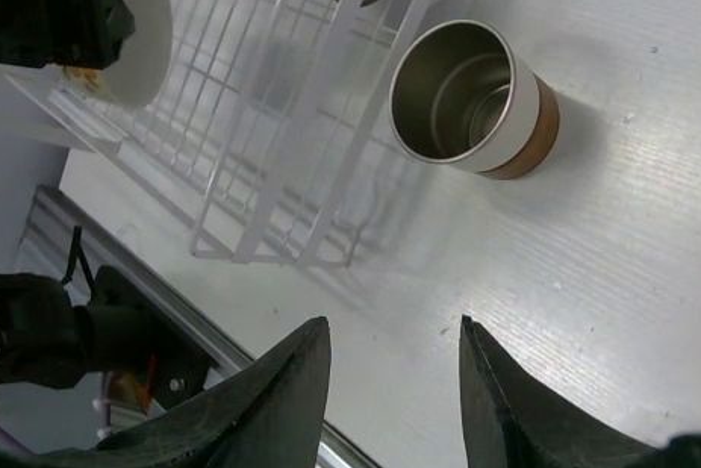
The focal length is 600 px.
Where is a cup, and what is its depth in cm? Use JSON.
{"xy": [473, 111], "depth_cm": 39.4}
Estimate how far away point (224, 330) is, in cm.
53.0
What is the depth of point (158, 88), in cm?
44.6
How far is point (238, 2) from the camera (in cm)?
55.1
